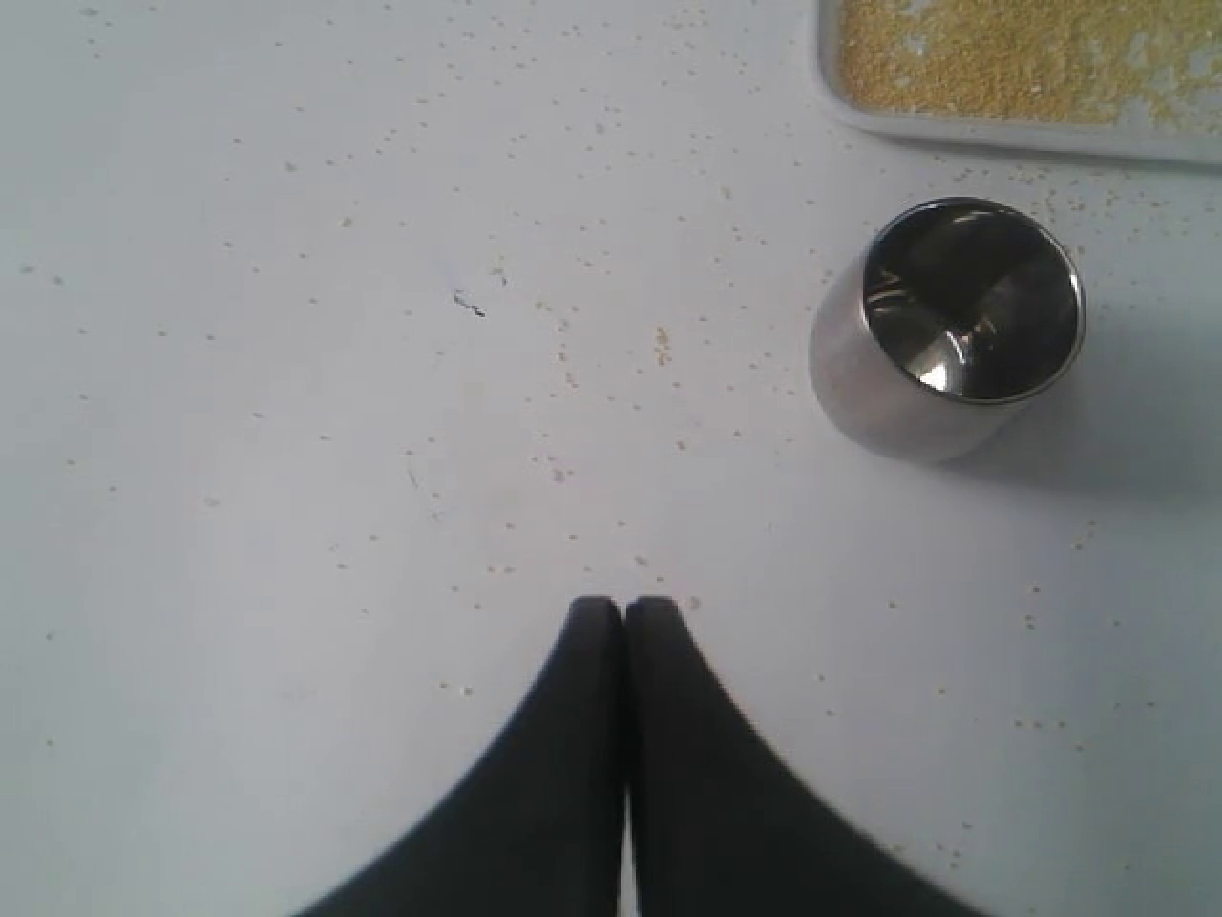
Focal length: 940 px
**Find the true width of the small steel cup at (951, 323).
A: 0.087 metres
B: 0.159 metres**
A

**In the actual world, the tray at (1110, 142) is how far from the small steel cup at (951, 323)?
A: 0.061 metres
B: 0.110 metres**
B

